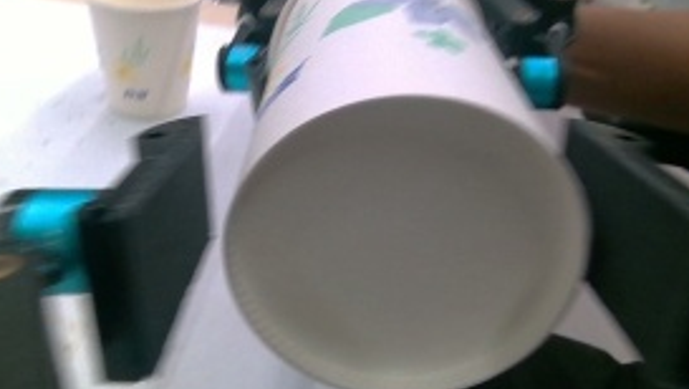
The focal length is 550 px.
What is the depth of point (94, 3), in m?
0.316
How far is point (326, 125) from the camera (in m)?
0.079
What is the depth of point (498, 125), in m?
0.083
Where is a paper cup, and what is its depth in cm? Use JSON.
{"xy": [152, 36], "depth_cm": 32.9}
